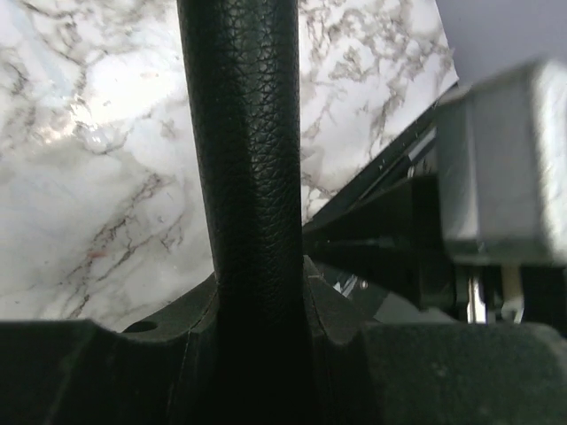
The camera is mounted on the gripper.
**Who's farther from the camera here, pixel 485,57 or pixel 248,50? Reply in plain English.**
Probably pixel 485,57.

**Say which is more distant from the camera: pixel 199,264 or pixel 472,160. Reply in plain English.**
Pixel 199,264, it's more distant.

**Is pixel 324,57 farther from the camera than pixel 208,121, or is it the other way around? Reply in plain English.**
Pixel 324,57 is the farther one.

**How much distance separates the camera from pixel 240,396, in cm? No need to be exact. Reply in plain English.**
Approximately 10 cm.

